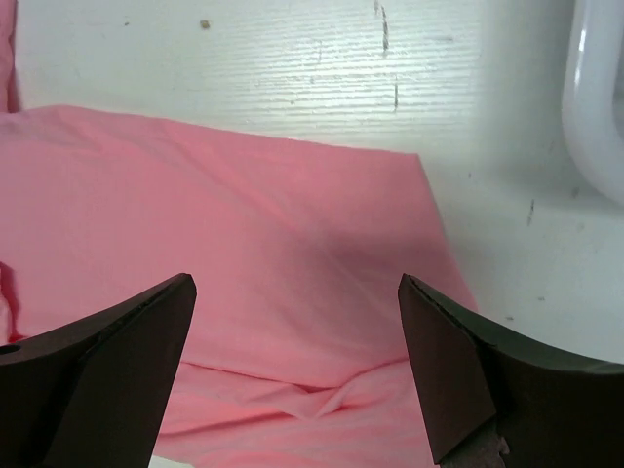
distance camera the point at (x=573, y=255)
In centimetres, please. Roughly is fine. 22 centimetres
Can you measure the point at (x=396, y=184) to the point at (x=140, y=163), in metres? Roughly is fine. 0.18 metres
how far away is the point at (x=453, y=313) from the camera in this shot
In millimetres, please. 101 millimetres
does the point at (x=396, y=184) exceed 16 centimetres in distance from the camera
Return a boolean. true
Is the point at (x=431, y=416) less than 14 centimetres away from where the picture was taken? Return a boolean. true
